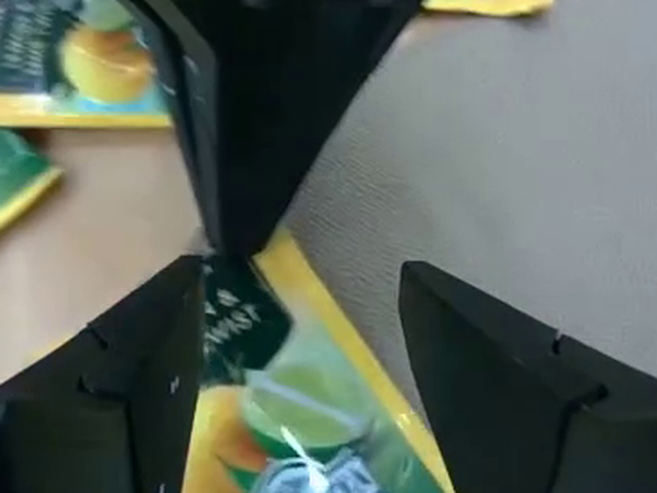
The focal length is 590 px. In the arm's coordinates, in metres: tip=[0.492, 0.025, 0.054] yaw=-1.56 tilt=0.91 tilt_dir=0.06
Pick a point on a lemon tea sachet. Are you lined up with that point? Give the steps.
Lemon tea sachet: pixel (296, 403)
Spot straight below the gripper: (309, 333)
Gap right in the image ≈ -0.004 m
Gap up in the image ≈ -0.016 m
Image right, in the arm's axes = (cos(yaw), sin(yaw)) = (cos(-1.56), sin(-1.56)) = (0.011, -1.000)
Image up, in the arm's axes = (-sin(yaw), cos(yaw)) = (1.000, 0.011)
Move = gap right · image right + gap up · image up = -0.004 · (0.011, -1.000) + (-0.016) · (1.000, 0.011) = (-0.016, 0.004) m
Target = tip + move = (0.492, 0.025) + (-0.016, 0.004) = (0.476, 0.029) m
Length of the move = √((-0.016)² + 0.004²) = 0.016 m
Lined up (within 0.02 m)? 0.016 < 0.02, so yes
